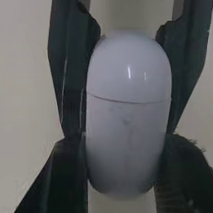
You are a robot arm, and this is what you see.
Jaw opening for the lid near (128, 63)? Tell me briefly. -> It's about 2.0 cm across.
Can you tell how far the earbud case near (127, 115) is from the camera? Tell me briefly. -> I'd estimate 7.5 cm.
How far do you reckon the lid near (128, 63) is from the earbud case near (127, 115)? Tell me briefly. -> About 1.2 cm, straight-line.
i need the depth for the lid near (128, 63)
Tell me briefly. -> Depth: 7.5 cm.
